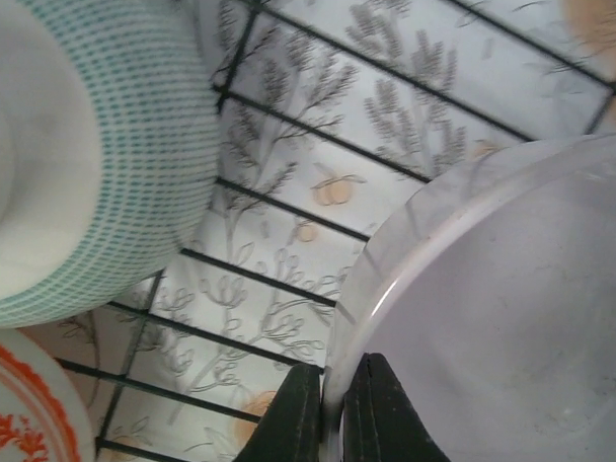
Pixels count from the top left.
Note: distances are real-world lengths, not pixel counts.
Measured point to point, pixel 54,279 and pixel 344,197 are 10.2 centimeters apart.
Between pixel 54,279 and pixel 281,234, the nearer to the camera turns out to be pixel 54,279.
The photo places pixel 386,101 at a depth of 16.0 centimeters.
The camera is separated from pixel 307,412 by 6.6 centimeters.
